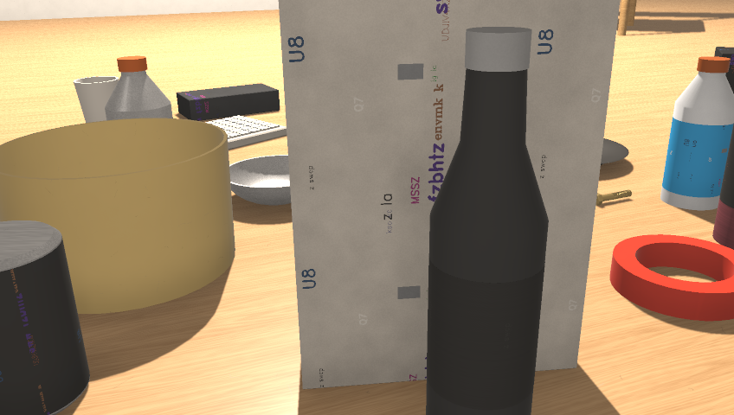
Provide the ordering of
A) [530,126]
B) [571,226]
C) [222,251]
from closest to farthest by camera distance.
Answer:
1. [530,126]
2. [571,226]
3. [222,251]

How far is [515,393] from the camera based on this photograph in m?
0.339

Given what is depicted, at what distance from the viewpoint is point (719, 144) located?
68.0 centimetres

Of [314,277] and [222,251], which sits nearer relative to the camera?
[314,277]

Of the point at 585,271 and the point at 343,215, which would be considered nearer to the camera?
the point at 343,215

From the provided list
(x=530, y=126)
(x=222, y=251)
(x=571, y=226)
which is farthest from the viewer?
(x=222, y=251)

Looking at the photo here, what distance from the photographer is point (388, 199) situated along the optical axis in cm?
38.0

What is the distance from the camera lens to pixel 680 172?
704 mm

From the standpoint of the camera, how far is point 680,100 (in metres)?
0.694

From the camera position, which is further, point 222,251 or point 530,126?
point 222,251

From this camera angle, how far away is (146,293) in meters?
0.523

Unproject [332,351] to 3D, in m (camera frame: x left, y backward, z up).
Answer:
(0.022, -0.413, -0.092)

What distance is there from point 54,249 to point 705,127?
24.58 inches

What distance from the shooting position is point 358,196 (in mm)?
377

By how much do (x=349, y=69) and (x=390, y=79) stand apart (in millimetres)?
24

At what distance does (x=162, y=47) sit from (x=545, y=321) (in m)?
2.021

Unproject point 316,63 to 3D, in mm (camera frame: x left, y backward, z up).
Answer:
(27, -348, 78)

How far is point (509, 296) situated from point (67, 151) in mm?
497

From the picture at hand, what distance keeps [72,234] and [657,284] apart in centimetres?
45.2

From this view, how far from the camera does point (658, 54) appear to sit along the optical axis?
1.826 metres

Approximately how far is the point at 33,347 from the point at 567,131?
0.338 metres

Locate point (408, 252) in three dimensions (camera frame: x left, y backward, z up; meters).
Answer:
(-0.025, -0.393, -0.027)

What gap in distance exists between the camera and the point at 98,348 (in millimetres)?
471
